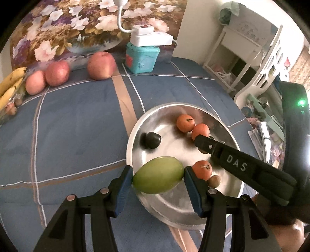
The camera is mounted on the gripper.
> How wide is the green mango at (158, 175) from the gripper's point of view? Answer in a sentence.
Side to side, the width of the green mango at (158, 175) is about 3.4 centimetres.
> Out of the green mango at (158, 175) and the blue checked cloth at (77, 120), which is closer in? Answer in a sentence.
Checking the green mango at (158, 175) against the blue checked cloth at (77, 120), the one with less depth is the green mango.
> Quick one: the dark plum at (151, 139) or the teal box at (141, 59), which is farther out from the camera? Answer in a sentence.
Depth comparison of the teal box at (141, 59) and the dark plum at (151, 139): the farther is the teal box.
